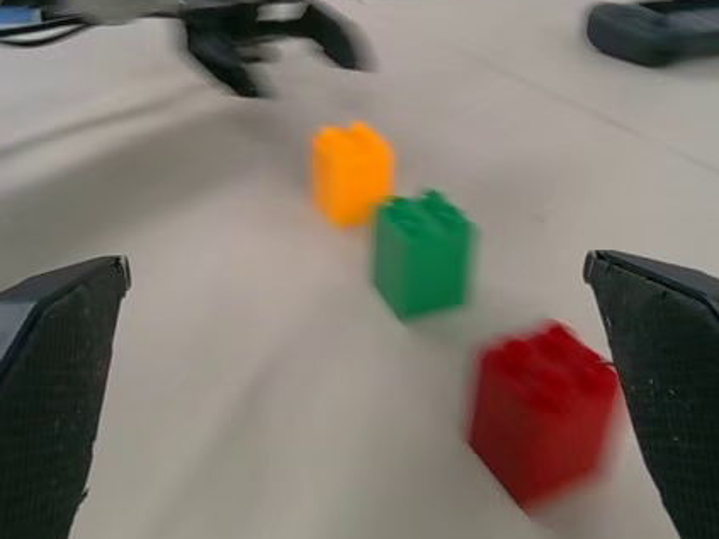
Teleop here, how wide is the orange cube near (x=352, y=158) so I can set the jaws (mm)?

About 40 mm

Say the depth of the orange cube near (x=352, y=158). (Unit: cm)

About 31 cm

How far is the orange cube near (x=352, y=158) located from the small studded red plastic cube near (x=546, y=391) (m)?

About 0.16 m

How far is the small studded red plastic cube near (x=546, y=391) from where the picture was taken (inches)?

About 7 in

